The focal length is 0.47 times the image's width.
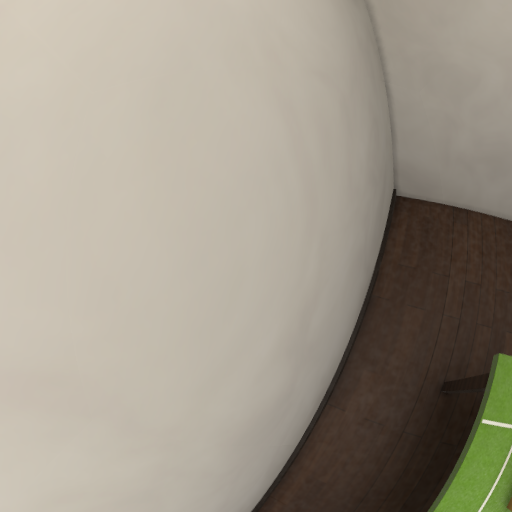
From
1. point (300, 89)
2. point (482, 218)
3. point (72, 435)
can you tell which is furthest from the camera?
point (482, 218)

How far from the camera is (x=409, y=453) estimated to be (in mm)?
783

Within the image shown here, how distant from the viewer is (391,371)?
1.08m

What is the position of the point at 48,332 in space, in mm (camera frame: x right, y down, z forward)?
(-157, 58, 130)

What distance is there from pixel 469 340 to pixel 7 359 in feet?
5.50

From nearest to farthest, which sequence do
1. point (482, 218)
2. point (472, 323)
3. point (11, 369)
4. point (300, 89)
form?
point (11, 369) → point (300, 89) → point (472, 323) → point (482, 218)

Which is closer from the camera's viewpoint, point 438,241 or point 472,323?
point 472,323

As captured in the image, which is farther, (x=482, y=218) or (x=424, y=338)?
(x=482, y=218)

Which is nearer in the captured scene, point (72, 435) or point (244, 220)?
point (72, 435)

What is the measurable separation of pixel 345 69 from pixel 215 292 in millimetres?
631

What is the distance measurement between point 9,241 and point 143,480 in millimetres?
361

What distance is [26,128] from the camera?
9.0 centimetres

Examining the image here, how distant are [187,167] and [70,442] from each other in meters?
0.30

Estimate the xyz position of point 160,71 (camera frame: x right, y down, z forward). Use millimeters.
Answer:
(-82, -158, 154)

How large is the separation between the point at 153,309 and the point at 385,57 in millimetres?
1446

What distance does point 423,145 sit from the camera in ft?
3.76

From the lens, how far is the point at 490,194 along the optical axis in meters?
1.06

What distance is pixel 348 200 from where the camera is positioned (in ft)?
2.05

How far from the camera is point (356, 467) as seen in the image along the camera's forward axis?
34.01 inches

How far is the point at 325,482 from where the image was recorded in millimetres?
874

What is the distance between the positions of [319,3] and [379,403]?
63.79 inches

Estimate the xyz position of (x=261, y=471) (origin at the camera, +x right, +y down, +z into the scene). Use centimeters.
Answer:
(2.1, 80.7, 65.3)

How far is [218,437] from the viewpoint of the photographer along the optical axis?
0.35m
